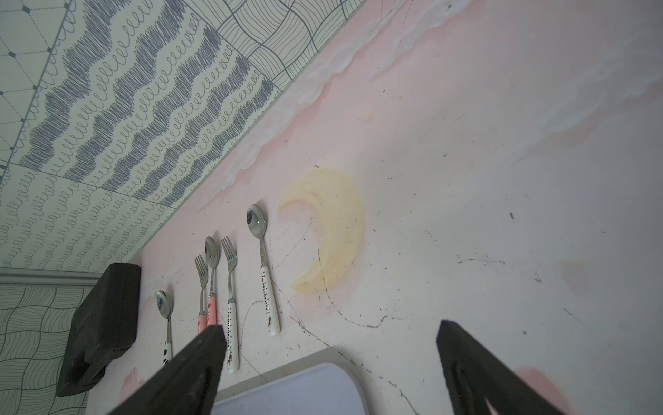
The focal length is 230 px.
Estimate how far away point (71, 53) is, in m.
0.326
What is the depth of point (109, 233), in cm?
59.9
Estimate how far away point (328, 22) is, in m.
0.406
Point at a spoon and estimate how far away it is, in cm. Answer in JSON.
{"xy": [256, 221], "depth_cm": 34.9}
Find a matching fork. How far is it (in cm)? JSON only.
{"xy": [231, 254], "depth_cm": 38.6}
